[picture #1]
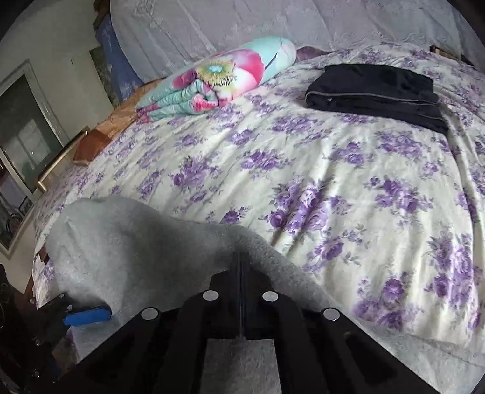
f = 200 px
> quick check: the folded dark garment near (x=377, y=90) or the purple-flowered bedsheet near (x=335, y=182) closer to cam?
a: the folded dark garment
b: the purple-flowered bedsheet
b: the purple-flowered bedsheet
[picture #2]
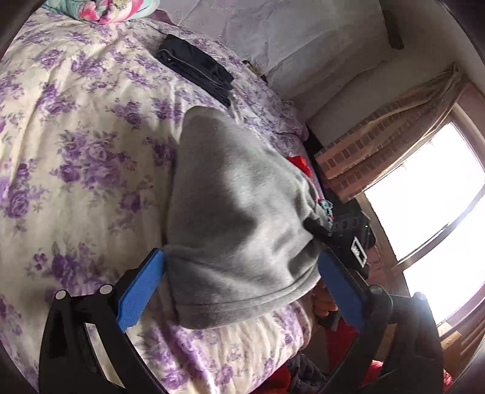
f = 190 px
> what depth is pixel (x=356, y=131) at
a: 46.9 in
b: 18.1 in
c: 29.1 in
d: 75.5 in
c: 29.1 in
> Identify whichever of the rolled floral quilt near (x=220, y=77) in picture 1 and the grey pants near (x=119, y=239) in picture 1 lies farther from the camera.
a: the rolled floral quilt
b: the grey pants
a: the rolled floral quilt
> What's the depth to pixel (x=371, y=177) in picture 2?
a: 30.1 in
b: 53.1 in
a: 30.1 in
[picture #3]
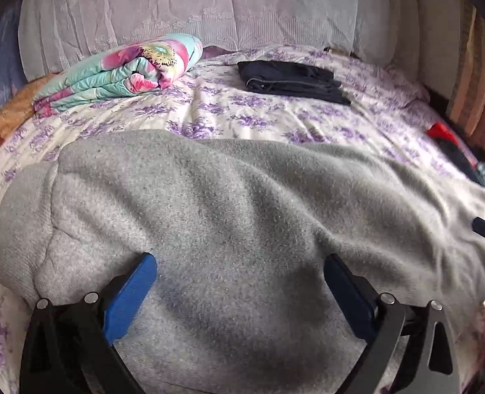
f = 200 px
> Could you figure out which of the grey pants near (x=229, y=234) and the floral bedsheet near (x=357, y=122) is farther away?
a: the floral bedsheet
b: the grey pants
a: the floral bedsheet
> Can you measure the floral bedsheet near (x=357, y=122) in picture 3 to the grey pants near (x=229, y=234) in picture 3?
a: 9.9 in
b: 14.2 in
b: 14.2 in
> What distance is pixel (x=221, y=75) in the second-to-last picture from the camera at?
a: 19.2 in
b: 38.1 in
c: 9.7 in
a: 19.2 in
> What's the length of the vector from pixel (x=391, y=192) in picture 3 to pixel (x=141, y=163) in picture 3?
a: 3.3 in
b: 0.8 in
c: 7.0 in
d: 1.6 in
c: 7.0 in
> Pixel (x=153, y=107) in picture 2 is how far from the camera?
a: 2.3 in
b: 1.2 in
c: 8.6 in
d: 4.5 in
c: 8.6 in
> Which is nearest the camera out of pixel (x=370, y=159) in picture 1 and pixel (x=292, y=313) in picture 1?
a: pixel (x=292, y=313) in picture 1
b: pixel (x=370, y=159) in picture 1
a: pixel (x=292, y=313) in picture 1
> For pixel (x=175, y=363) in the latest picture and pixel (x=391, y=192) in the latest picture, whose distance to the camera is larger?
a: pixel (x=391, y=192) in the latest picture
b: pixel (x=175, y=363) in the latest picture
a: pixel (x=391, y=192) in the latest picture
